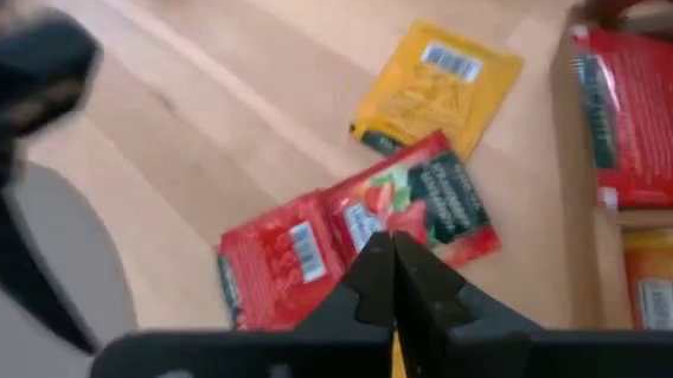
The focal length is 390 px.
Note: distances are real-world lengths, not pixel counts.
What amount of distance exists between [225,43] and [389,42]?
0.390 feet

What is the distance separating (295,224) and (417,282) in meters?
0.148

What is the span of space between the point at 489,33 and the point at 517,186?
0.084 meters

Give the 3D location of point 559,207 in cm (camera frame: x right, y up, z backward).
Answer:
(10.3, -0.9, -17.4)

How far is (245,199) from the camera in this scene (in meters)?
0.239

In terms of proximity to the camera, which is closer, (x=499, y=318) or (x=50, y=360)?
(x=499, y=318)

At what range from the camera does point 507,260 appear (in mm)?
178

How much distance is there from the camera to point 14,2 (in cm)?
37.9

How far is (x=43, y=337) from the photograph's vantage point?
0.276 metres

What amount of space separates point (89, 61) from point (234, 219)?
119mm

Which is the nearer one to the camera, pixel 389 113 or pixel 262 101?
pixel 389 113

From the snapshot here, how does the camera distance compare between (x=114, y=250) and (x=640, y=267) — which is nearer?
(x=640, y=267)

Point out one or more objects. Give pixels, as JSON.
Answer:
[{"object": "red sachet", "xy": [647, 103]}]

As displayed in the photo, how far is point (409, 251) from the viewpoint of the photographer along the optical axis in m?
0.091

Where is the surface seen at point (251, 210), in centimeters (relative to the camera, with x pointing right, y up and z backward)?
(-5.1, -1.3, -23.6)

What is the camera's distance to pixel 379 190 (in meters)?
0.203

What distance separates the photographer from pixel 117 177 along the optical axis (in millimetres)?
283

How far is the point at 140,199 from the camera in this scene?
0.270 meters
